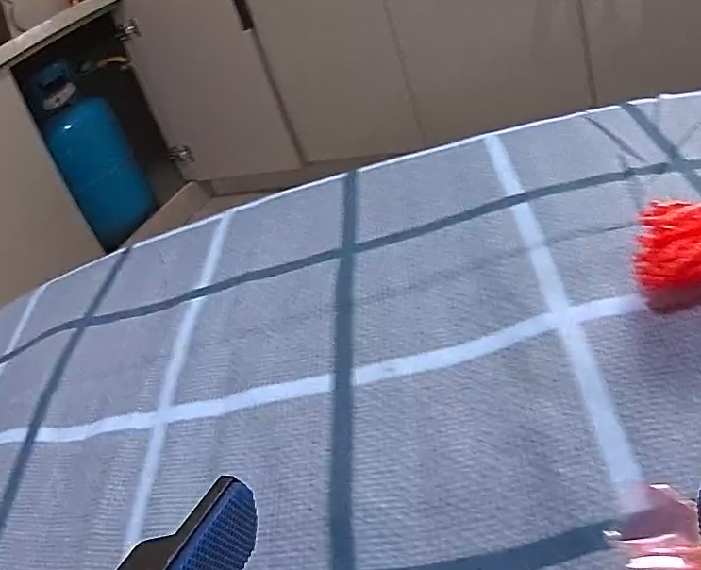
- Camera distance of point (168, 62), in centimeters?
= 161.1
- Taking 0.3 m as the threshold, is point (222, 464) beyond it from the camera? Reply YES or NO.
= NO
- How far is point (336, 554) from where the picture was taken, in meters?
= 0.198
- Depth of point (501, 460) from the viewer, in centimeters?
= 20.3
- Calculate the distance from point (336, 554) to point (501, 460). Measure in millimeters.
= 71
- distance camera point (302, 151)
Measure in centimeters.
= 162.1
